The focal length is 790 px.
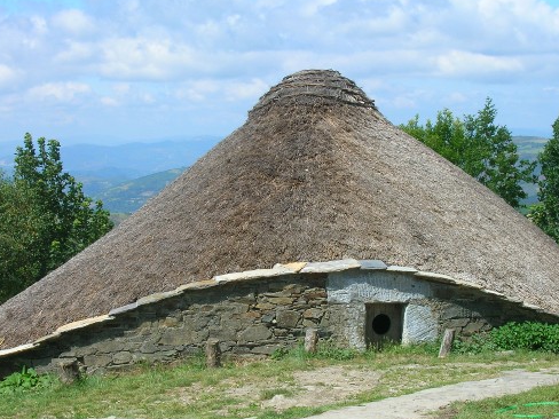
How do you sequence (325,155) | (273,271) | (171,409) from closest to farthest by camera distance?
(171,409)
(273,271)
(325,155)

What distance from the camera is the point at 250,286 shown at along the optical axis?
14.8m

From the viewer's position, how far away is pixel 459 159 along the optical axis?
38.5 meters

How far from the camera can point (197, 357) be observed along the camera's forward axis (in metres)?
14.8

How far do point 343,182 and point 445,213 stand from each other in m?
2.54

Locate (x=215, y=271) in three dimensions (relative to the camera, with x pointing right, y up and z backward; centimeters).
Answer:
(-121, -119, -1514)

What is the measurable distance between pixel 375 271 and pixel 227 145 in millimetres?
6758

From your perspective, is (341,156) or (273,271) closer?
(273,271)

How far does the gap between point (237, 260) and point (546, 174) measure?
16473 millimetres

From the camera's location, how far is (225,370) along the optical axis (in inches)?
544

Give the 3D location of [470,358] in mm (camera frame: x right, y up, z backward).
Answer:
(3349, -2625, -13884)

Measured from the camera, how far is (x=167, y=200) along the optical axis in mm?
19736

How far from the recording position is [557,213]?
90.3ft

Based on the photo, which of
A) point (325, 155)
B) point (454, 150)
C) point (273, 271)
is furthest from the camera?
point (454, 150)

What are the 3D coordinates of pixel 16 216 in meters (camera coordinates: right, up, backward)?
(-9.75, -0.28, -29.49)

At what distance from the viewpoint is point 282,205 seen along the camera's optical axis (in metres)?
16.3

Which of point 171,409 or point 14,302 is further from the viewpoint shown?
point 14,302

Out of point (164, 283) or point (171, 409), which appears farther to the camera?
point (164, 283)

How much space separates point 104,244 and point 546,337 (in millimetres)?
10369

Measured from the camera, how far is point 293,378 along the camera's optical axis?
12.7 metres

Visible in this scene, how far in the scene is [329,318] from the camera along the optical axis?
584 inches

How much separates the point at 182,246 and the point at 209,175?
3.11m

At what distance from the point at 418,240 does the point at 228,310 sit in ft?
13.6
